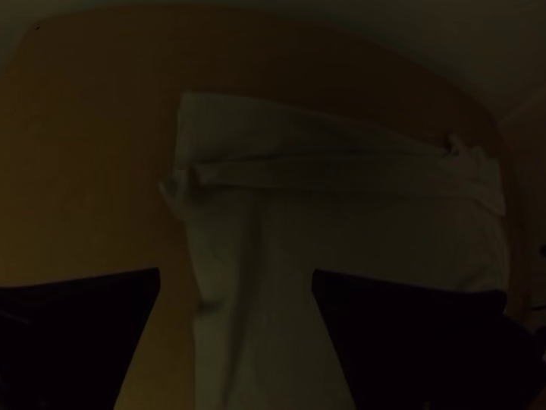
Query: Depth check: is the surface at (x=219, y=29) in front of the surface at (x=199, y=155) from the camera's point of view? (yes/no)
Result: No
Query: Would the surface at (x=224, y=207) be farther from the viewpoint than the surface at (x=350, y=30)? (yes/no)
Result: No
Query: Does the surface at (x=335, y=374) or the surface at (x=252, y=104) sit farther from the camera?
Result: The surface at (x=252, y=104) is further.
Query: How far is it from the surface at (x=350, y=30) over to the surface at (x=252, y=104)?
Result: Straight line: 0.337m.
